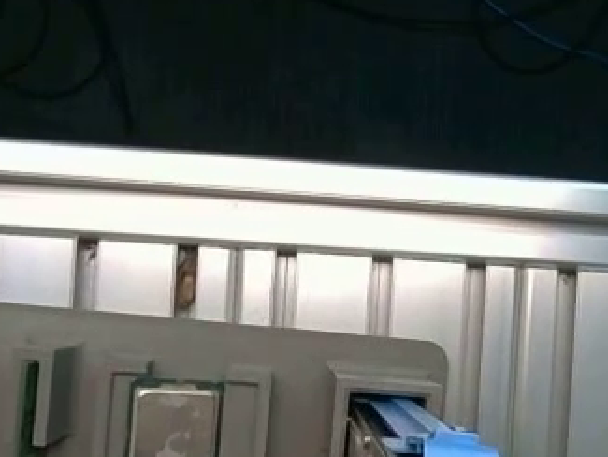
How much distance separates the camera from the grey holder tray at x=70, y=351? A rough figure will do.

about 289 millimetres

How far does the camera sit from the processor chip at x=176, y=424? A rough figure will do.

about 285 millimetres

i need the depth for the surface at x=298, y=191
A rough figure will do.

about 312 millimetres

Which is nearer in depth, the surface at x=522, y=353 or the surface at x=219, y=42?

the surface at x=522, y=353

